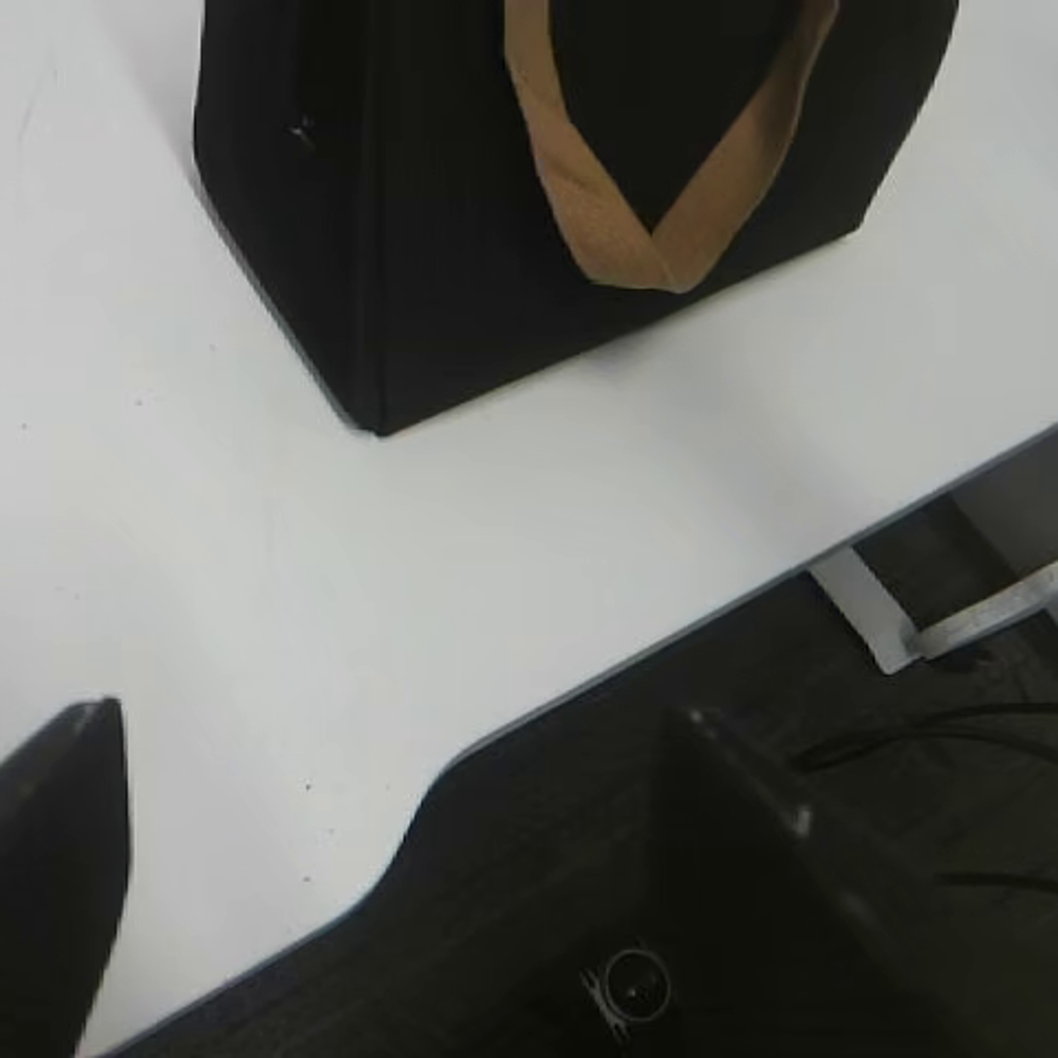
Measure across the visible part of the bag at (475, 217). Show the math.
True span ≈ 25.7 cm
Endpoints: (221, 217), (862, 217)
Span in pixels = 862 - 221 = 641 px
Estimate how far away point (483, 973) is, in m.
1.021
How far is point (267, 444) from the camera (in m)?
0.381
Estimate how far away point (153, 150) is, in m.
0.454
